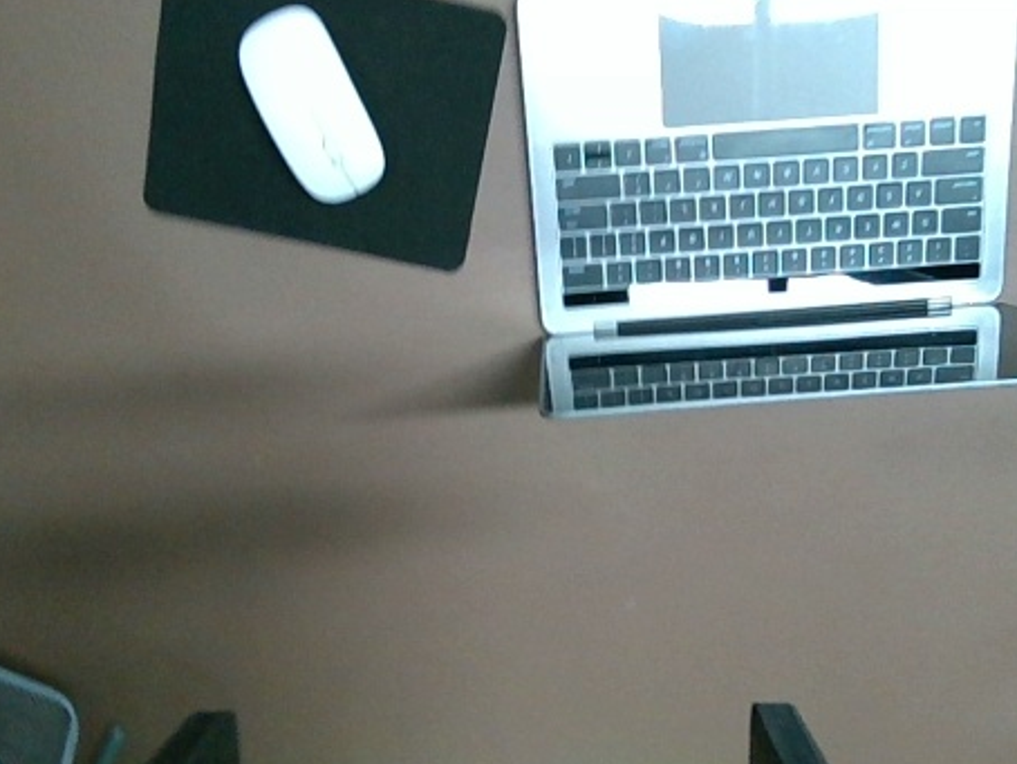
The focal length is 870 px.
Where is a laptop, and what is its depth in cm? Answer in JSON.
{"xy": [767, 153], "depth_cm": 54.1}
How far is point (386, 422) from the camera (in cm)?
58.9
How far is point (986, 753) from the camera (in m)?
0.661
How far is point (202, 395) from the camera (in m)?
0.583
